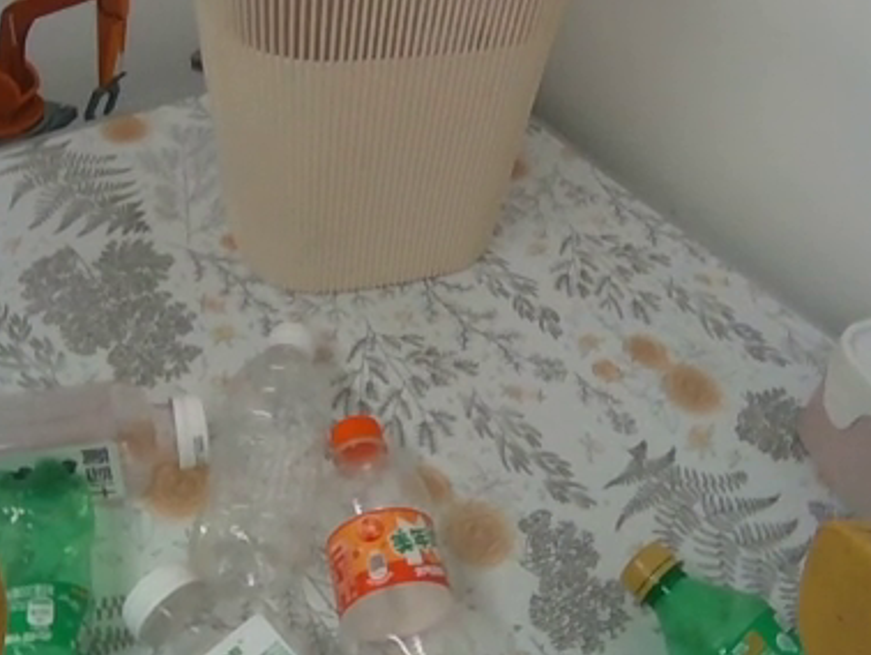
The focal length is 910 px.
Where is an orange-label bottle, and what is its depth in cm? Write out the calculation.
Location: (381, 550)
Endpoints: (331, 569), (433, 541)
Apparent size = sqrt((433 - 331)^2 + (569 - 541)^2) = 106 px
Actual size ≈ 5.3 cm
Depth = focal length * actual size / apparent size = 910 * 5.3 / 106 = 45.5 cm
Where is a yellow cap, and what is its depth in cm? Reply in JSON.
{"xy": [653, 561], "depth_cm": 46.9}
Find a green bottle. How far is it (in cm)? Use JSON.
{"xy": [729, 649], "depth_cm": 42.4}
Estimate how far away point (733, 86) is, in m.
0.727
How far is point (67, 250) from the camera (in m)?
0.667
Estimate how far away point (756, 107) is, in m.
0.715
